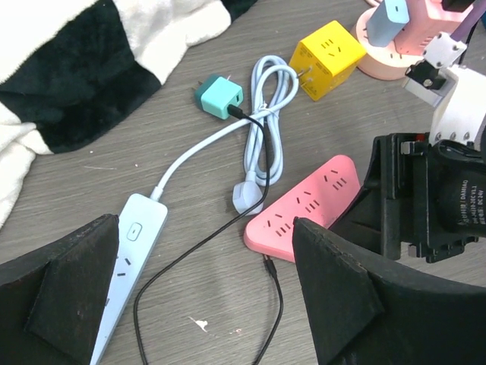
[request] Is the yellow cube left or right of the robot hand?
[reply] Right
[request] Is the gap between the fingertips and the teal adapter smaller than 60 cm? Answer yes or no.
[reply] Yes
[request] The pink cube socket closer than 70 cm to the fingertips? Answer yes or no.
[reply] Yes
